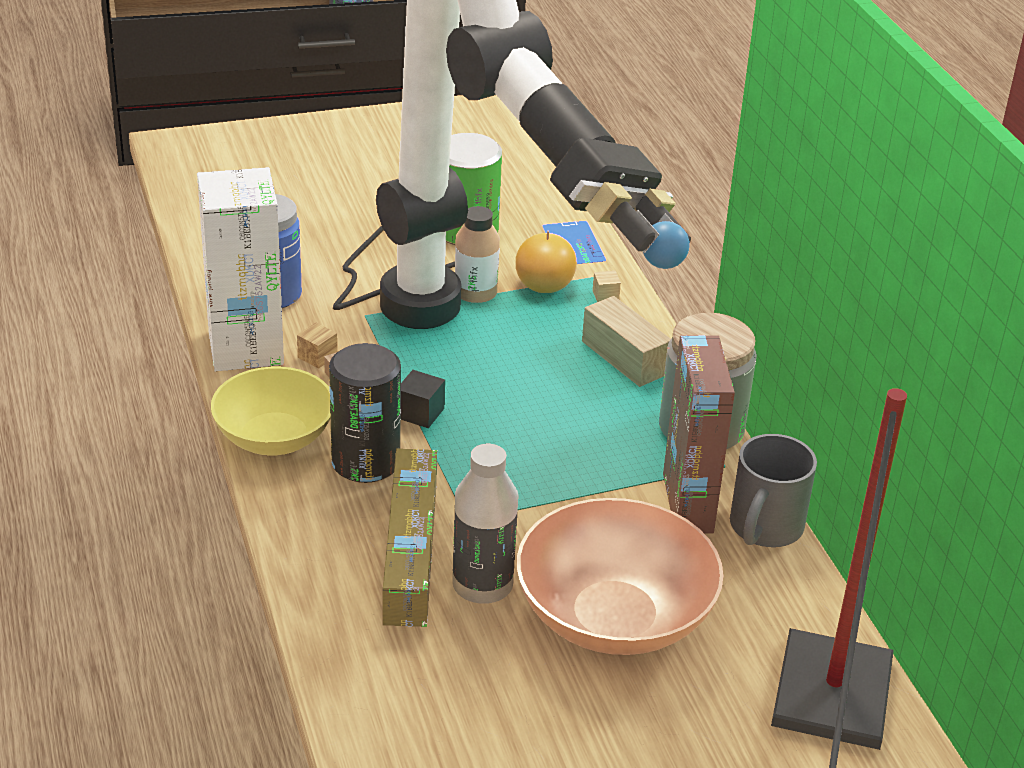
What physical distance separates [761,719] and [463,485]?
31.6 cm

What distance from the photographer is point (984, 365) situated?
6.477 ft

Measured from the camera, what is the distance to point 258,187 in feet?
5.762

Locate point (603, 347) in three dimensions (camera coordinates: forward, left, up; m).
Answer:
(1.874, -0.095, 0.038)

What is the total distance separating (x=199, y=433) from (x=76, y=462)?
195 millimetres

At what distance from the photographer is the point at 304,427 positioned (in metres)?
1.766

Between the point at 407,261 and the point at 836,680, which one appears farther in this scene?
the point at 407,261

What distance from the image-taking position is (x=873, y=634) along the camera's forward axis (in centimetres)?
157.8

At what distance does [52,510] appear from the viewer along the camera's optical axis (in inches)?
105.33

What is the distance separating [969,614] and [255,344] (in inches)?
35.01

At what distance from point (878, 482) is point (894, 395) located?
0.065 m

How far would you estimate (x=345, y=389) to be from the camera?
1642 millimetres

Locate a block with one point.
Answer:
(422,398)

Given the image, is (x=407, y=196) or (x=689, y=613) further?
(x=407, y=196)

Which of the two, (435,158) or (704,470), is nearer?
(704,470)

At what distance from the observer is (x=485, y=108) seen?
2302 mm

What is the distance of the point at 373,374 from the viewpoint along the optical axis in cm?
164.4

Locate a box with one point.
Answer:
[241,268]

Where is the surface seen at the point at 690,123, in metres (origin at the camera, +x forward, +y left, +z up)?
(3.696, -0.367, 0.535)
